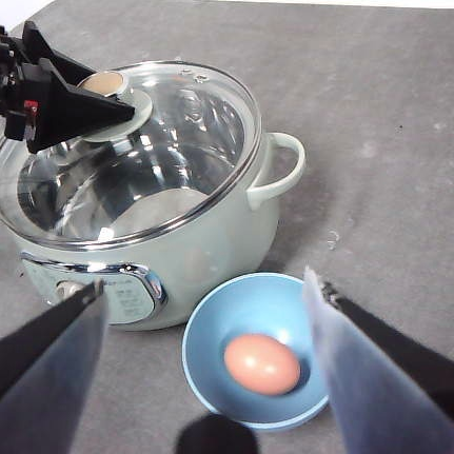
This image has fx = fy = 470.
[INFO] closest between the egg and the lid: The egg.
[INFO] the egg longest visible dimension: 5.8 centimeters.
[INFO] width across the egg: 4.1 centimeters.
